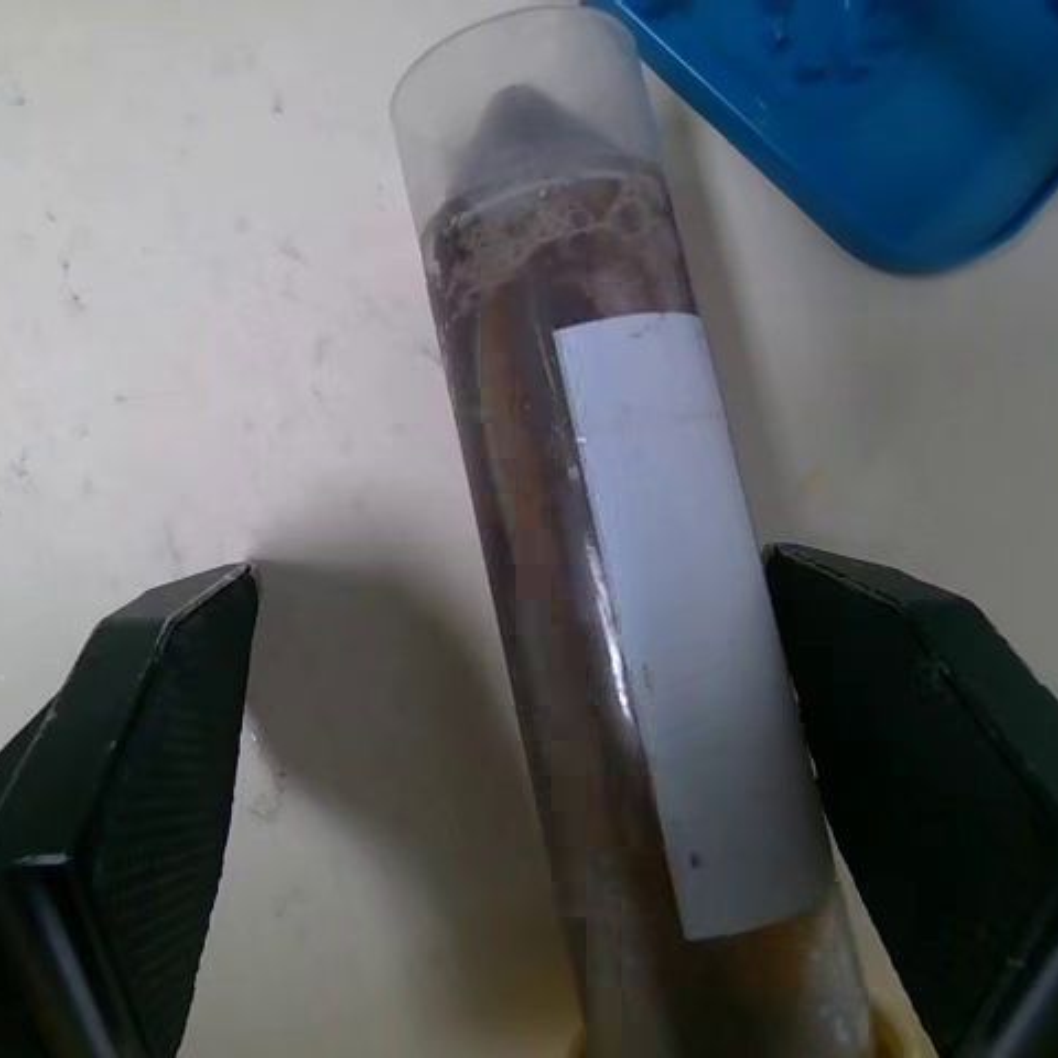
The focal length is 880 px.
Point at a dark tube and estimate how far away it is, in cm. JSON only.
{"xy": [613, 574], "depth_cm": 7.9}
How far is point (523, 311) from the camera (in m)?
0.09
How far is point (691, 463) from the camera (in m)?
0.08
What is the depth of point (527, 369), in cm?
8.5
